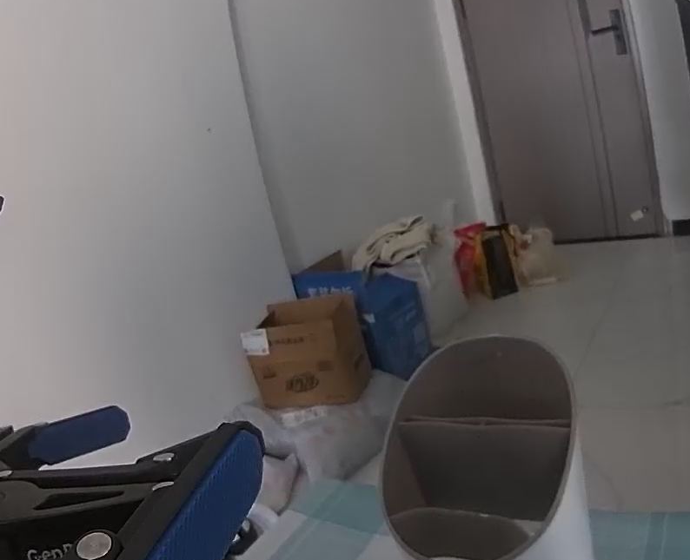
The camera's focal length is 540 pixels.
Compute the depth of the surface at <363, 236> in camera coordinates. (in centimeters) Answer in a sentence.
The distance from the camera to the surface at <363, 236> is 188.0 cm.

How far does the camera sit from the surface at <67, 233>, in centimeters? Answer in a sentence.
Along the camera's viewing axis, the surface at <67, 233> is 101.8 cm out.

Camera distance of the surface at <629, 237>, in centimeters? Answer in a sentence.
Relative to the camera, the surface at <629, 237> sits at a depth of 228.7 cm.

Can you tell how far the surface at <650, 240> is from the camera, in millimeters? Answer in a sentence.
The surface at <650, 240> has a depth from the camera of 2133 mm.

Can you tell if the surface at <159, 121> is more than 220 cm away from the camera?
no

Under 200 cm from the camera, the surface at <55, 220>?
yes

